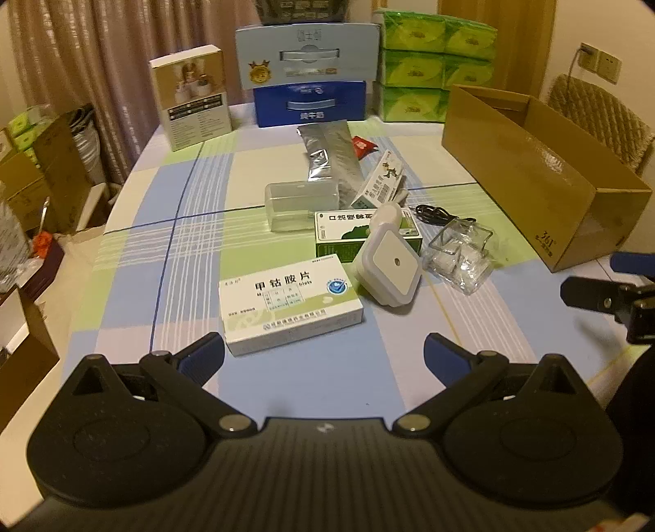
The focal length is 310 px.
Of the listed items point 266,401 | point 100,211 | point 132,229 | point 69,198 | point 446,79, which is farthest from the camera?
point 100,211

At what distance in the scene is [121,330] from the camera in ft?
0.882

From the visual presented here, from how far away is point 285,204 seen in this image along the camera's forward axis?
0.341 m

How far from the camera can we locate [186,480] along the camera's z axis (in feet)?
0.131

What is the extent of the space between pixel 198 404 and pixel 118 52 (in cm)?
171.1

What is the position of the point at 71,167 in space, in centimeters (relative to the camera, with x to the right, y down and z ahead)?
(-105.7, -39.2, 89.6)

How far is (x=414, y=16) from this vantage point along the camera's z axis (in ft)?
1.423

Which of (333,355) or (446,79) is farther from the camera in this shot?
(446,79)

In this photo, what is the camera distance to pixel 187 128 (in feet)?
1.689

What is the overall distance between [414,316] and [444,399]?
22.3 cm

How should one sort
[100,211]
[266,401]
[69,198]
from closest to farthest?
[266,401] → [69,198] → [100,211]

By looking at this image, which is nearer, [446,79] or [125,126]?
[446,79]

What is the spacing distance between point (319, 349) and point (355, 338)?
35 millimetres

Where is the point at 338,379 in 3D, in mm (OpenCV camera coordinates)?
(11, 99, 243)

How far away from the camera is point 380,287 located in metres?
0.267

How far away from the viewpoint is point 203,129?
0.535 metres

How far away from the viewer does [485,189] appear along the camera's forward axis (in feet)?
1.421

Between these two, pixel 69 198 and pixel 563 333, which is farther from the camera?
pixel 69 198

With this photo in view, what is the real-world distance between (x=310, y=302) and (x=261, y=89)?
1.534ft

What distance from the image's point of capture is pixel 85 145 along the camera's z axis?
1.032 m

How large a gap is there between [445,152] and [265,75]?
37.6cm

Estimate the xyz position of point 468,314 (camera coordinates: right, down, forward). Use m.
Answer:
(0.144, 0.054, 0.282)

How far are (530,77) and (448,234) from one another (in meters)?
0.965
